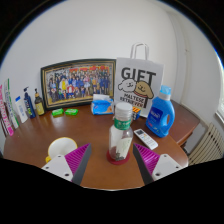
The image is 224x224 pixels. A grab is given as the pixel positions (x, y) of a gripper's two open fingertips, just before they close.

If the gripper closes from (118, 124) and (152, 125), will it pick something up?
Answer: No

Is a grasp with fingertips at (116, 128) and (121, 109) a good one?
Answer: Yes

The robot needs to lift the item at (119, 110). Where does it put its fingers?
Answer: [[104, 116], [140, 122]]

